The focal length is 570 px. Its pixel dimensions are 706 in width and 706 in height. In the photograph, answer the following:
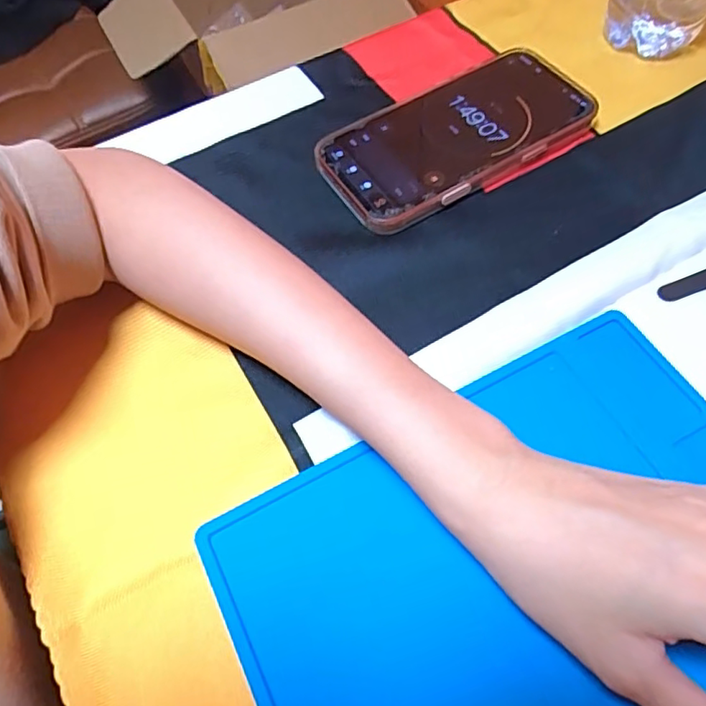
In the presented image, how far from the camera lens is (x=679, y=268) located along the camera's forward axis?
299mm

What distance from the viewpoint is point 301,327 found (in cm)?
23.8

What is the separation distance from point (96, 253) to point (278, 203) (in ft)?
0.36

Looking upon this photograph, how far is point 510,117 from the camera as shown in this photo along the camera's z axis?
0.35 metres

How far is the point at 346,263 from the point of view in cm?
31.2

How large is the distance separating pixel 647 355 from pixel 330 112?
249mm

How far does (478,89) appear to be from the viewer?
360 millimetres

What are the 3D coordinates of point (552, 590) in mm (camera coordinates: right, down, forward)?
(68, 81, 195)

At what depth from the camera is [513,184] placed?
1.112 ft

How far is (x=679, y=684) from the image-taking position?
0.18 metres

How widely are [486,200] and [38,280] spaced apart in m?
0.24

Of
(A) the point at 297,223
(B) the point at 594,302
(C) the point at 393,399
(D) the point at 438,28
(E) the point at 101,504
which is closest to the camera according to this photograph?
(C) the point at 393,399

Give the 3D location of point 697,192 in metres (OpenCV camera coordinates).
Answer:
(0.197, -0.092, 0.324)

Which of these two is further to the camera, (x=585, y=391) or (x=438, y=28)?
(x=438, y=28)

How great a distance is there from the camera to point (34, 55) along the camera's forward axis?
0.99 m

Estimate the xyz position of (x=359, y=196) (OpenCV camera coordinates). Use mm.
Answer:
(4, -89, 327)

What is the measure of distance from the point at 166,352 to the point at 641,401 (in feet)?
0.76

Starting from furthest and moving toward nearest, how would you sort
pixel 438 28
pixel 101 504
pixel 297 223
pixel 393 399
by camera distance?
pixel 438 28
pixel 297 223
pixel 101 504
pixel 393 399

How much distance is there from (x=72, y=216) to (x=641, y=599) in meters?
0.27

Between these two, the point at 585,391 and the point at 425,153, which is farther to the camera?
the point at 425,153

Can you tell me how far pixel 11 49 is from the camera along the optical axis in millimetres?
1024

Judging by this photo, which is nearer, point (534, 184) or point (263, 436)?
point (263, 436)

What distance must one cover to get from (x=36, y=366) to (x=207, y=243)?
0.401 feet
